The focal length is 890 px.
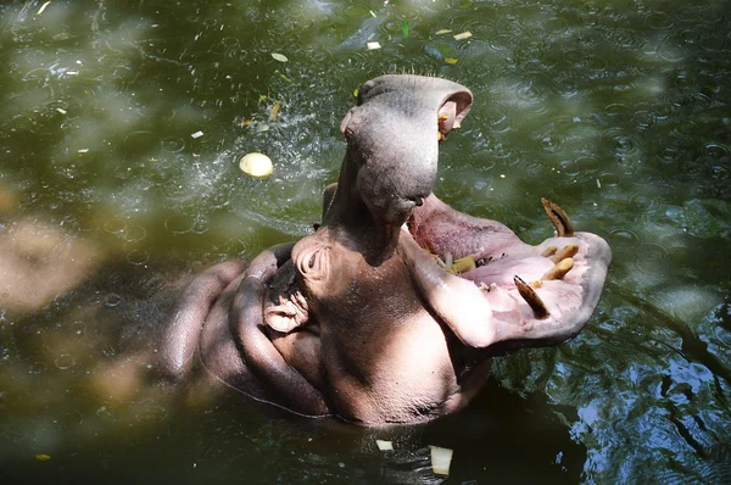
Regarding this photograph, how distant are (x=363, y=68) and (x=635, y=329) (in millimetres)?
3016

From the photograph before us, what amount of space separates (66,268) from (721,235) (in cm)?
384

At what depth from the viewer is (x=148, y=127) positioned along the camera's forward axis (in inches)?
252

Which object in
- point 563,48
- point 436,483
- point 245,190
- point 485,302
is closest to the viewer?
point 485,302

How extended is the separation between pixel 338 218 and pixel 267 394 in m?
1.10

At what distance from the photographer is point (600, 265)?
136 inches

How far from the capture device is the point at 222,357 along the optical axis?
165 inches

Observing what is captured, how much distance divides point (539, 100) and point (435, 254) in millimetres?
2968

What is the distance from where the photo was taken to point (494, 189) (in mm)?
5797

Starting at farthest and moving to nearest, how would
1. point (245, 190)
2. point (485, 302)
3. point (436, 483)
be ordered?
point (245, 190)
point (436, 483)
point (485, 302)

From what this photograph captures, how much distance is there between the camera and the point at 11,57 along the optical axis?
7098mm

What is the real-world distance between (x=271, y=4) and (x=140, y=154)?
224 cm

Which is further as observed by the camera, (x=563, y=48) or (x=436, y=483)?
(x=563, y=48)

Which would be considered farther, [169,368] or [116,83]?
[116,83]

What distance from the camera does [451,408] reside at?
395 centimetres

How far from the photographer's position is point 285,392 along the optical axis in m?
4.04

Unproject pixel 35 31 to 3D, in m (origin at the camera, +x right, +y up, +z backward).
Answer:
(-2.74, 1.76, -7.44)

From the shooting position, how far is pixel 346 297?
3.58 meters

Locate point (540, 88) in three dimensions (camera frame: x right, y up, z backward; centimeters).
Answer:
(128, 113, -656)

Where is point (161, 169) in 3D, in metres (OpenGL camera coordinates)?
(-1.37, 0.49, -5.99)

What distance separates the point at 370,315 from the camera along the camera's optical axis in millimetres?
3570

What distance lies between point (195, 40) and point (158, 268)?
3121mm

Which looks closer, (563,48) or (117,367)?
(117,367)
